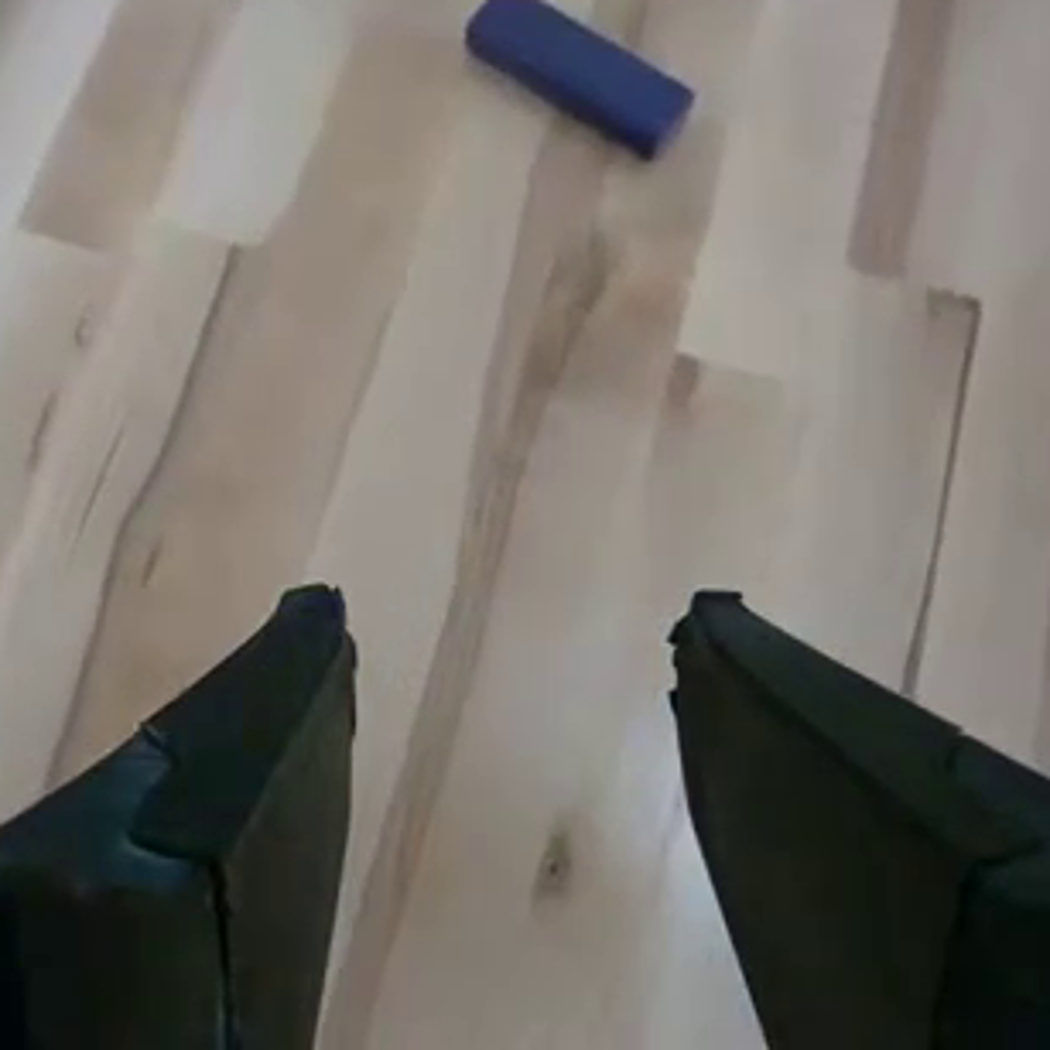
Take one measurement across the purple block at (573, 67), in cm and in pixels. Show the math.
Physical span ≈ 7.7 cm
Endpoints: (476, 11), (674, 126)
Span in the image = √((674 − 476)² + (126 − 11)²) = 229 px
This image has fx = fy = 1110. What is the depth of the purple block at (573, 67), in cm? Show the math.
Distance = focal length × physical span / span in the image = 1110 × 7.7 / 229 = 37.3 cm
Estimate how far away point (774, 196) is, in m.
0.36
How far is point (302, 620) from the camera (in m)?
0.10
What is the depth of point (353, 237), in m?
0.36
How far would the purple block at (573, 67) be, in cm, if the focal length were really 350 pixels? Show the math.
Distance = focal length × physical span / span in the image = 350 × 7.7 / 229 = 11.8 cm
